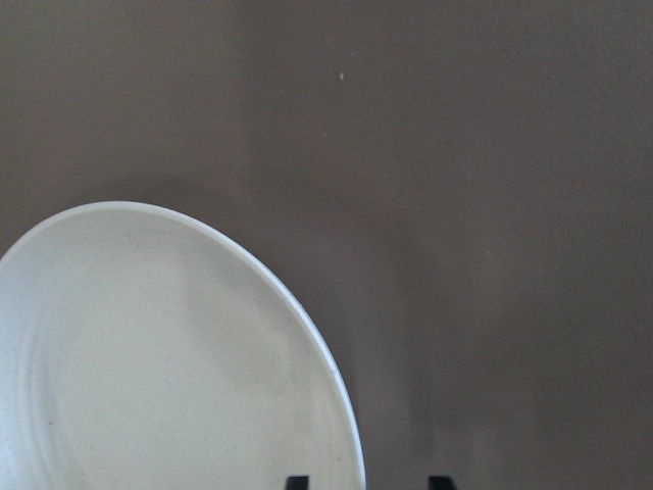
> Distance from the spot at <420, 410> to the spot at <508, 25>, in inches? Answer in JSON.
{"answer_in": 5.4}
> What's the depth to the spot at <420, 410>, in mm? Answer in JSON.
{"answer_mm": 176}
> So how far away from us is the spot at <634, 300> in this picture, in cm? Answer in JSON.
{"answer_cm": 14.8}
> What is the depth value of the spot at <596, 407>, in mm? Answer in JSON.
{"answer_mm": 155}
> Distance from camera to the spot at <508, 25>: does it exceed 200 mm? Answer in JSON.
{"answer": false}
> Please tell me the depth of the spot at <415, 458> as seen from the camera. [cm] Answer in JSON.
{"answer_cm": 17.8}
